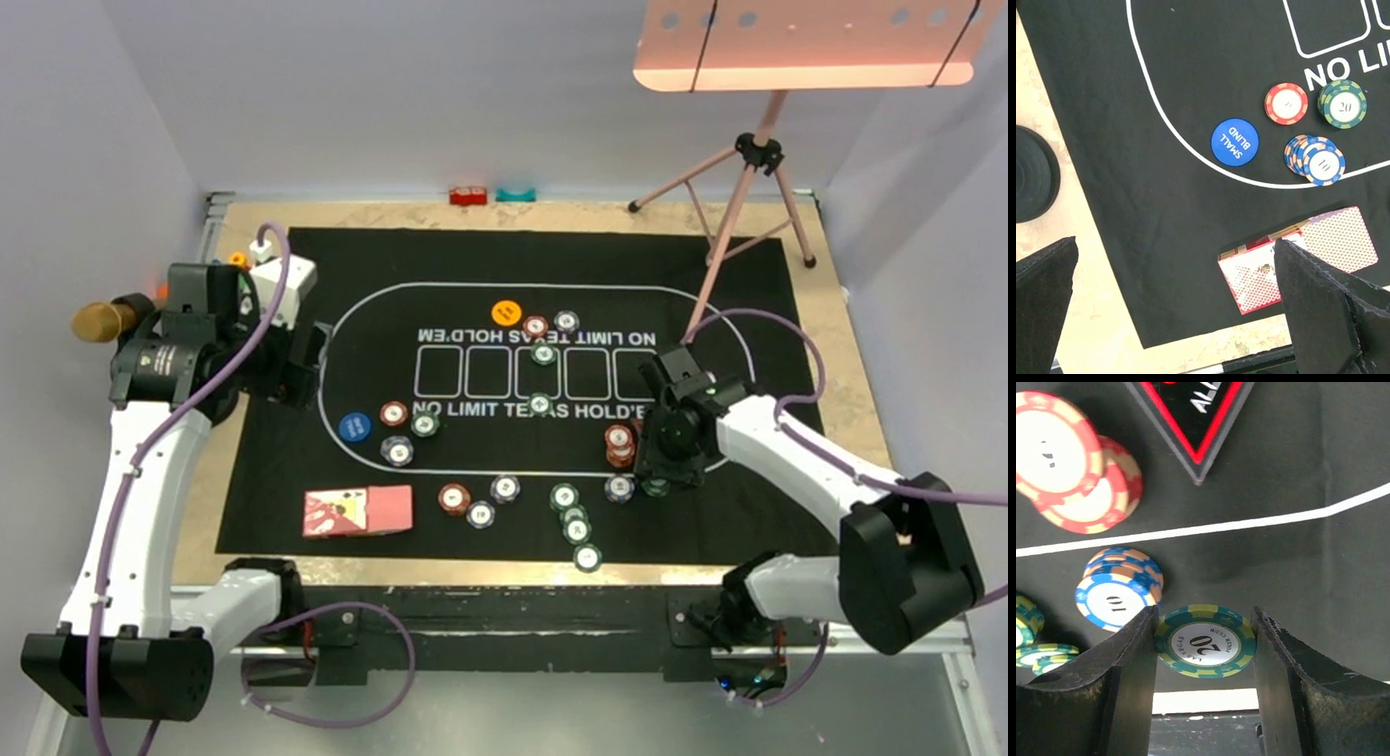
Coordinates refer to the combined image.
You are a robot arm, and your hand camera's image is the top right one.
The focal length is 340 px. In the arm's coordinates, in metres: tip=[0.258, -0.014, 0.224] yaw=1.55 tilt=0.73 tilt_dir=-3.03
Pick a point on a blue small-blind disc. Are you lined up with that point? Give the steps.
Blue small-blind disc: pixel (1234, 142)
Where the gripper would land, going straight down: (1207, 189)
Error right in the image ≈ 0.028 m
Error up in the image ≈ 0.050 m
Image right, in the arm's axes = (cos(yaw), sin(yaw)) = (cos(1.55), sin(1.55)) = (0.021, 1.000)
Image up, in the arm's axes = (-sin(yaw), cos(yaw)) = (-1.000, 0.021)
Move = error right × image right + error up × image up = 0.028 × (0.021, 1.000) + 0.050 × (-1.000, 0.021) = (-0.049, 0.029) m
Target = tip + move = (0.258, -0.014) + (-0.049, 0.029) = (0.209, 0.015) m
Length of the move = √((-0.049)² + 0.029²) = 0.057 m
Lined up (within 0.02 m)? 0.057 ≥ 0.02, so no
